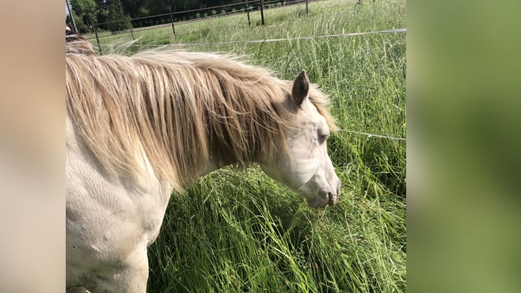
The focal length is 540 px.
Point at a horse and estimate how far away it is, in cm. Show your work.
Position in the image: (163, 157)
Endpoints: (66, 255), (303, 72)
Apparent span = √((303 - 66)² + (255 - 72)²) = 299 px
Real span ≈ 115.0 cm
Distance from the camera = focal length · real span / apparent span = 540 · 115.0 / 299 = 207.7 cm
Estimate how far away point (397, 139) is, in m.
2.881
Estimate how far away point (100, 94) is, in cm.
193.3
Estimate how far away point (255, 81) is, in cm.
232.6
